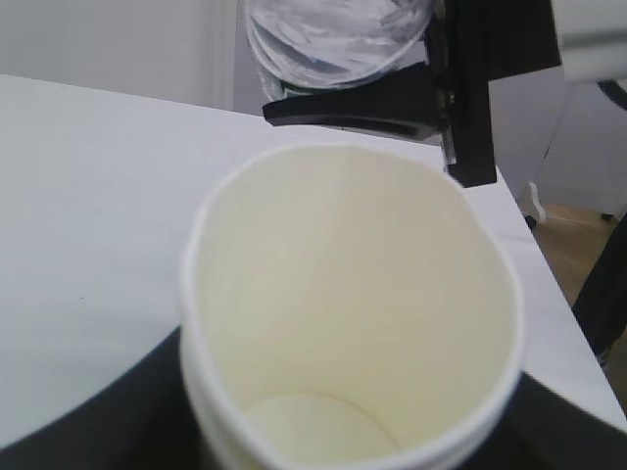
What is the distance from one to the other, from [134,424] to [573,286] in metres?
1.55

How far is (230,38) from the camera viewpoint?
1.35 metres

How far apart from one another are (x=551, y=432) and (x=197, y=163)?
355 mm

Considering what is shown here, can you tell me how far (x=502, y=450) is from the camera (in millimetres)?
70

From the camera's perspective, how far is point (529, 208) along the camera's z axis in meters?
1.67

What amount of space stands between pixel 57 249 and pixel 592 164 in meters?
1.72

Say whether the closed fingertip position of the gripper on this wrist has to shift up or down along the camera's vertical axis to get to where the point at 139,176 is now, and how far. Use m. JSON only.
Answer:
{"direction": "up", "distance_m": 0.063}

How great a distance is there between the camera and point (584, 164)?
5.272ft

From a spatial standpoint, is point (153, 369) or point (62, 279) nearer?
point (153, 369)

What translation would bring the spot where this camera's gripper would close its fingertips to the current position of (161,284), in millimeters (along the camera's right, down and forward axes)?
(-86, 4, 145)

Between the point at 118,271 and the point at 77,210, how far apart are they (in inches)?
2.85

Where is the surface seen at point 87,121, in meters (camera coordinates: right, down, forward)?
(-0.200, -0.086, 0.430)

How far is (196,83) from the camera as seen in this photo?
119.1 centimetres

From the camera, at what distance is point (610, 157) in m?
1.60

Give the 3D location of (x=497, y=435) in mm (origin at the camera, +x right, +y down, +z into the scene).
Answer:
(27, 32, 72)

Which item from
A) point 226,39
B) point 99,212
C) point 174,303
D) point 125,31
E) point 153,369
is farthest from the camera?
point 226,39

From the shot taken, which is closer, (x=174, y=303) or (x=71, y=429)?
(x=71, y=429)

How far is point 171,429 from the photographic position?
0.08 m

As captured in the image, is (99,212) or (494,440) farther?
(99,212)

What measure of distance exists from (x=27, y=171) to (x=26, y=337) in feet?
0.55

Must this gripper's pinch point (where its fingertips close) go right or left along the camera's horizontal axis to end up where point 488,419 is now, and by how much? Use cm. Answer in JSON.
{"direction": "right", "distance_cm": 2.5}

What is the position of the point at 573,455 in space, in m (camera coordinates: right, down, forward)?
(0.033, 0.030, 0.062)

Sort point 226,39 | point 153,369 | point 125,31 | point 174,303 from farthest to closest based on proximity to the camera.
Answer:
point 226,39, point 125,31, point 174,303, point 153,369

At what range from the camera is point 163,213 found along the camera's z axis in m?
0.32

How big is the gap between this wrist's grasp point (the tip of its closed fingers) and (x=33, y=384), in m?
0.15

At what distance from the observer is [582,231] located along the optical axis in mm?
1677

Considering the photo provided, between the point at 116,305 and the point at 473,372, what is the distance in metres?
0.21
